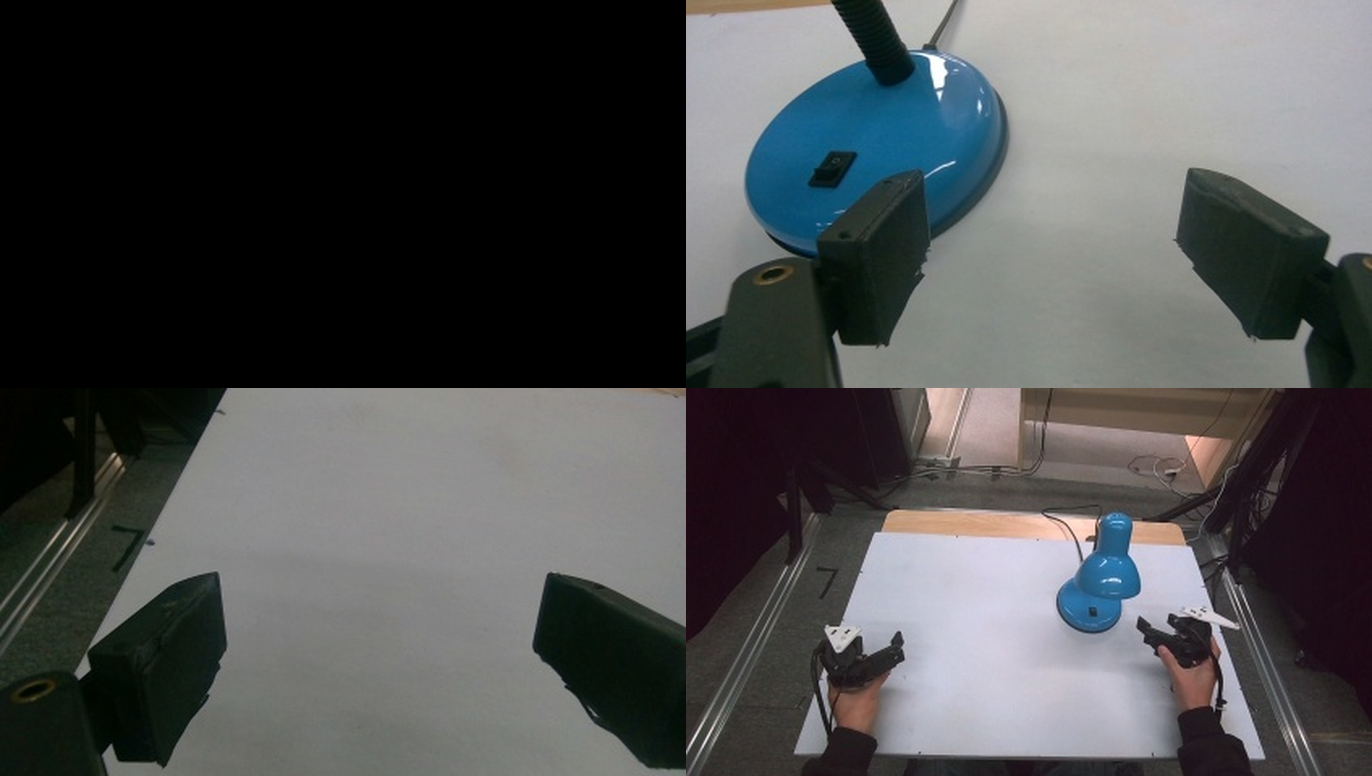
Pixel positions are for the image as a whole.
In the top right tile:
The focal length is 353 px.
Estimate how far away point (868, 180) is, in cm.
15.8
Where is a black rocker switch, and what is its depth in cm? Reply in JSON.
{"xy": [832, 168], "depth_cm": 16.0}
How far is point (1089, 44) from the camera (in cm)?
23.6
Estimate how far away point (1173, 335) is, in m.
0.123
